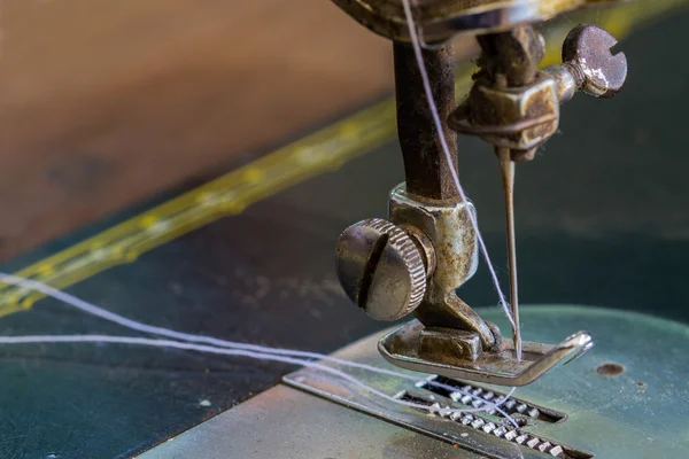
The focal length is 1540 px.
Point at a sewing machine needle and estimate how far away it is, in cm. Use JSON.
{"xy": [511, 242], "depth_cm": 19.0}
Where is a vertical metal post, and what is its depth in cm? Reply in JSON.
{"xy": [423, 123], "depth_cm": 19.1}
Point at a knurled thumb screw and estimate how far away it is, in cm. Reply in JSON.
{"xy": [380, 269], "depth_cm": 19.1}
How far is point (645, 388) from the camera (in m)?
0.211
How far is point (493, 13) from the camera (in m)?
0.171
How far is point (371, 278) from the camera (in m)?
0.193
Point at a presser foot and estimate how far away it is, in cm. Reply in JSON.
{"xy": [472, 357], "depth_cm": 19.7}
